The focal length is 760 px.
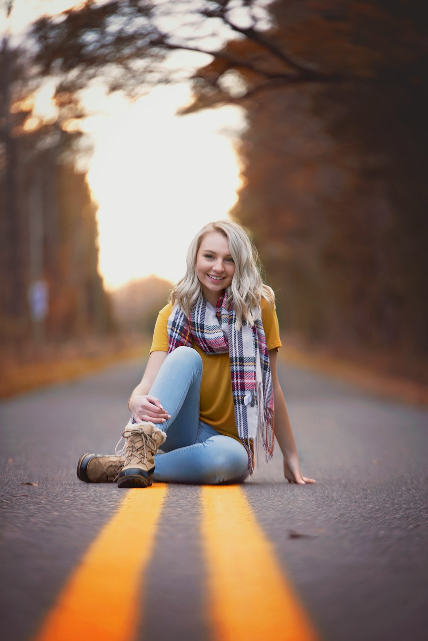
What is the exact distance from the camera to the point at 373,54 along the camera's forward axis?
31.8 feet

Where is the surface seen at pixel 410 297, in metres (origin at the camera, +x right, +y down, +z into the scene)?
(4.44, -0.52, 17.08)

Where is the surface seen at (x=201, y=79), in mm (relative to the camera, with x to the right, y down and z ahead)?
(-164, -3179, 9953)

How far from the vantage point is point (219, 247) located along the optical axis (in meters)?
4.11

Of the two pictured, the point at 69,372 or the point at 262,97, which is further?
the point at 69,372

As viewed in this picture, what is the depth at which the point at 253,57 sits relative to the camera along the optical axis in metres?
9.74

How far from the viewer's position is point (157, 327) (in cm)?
422

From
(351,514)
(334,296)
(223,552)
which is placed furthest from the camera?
(334,296)

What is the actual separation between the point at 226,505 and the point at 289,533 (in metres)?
0.58

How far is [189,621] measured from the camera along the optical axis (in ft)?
6.53

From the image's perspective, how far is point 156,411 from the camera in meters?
3.67

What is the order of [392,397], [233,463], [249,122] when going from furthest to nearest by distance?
[249,122]
[392,397]
[233,463]

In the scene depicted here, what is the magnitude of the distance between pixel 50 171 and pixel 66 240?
6.30 m

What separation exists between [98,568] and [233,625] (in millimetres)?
640

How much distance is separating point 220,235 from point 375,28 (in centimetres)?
604

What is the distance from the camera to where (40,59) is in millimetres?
8562

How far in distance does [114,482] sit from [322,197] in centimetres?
1911

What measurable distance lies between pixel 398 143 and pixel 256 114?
10.1 feet

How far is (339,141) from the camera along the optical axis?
1459cm

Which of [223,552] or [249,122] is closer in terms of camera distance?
[223,552]

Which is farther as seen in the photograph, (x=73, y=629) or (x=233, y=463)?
(x=233, y=463)

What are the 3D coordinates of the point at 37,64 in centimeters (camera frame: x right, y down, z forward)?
(-205, -298, 879)

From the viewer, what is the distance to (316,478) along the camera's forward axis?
4586 mm
